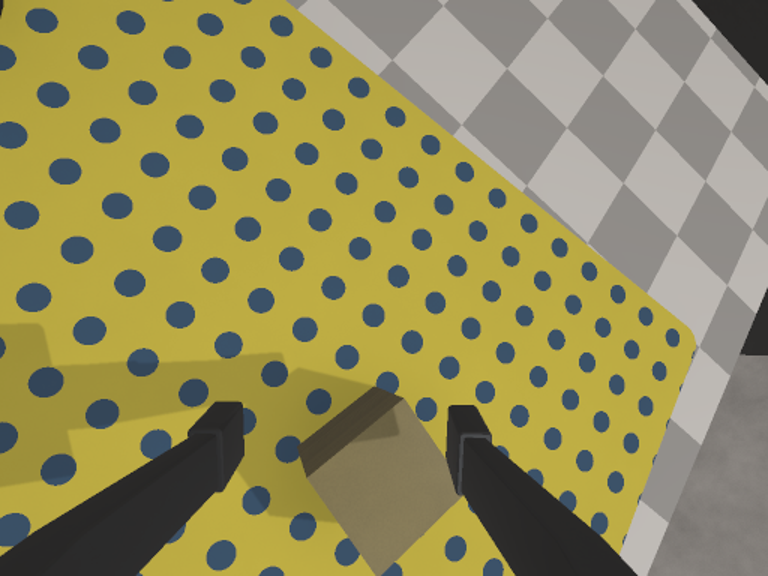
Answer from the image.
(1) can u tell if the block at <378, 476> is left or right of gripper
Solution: right
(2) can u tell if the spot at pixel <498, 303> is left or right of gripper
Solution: right
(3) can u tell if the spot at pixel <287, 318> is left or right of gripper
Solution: left
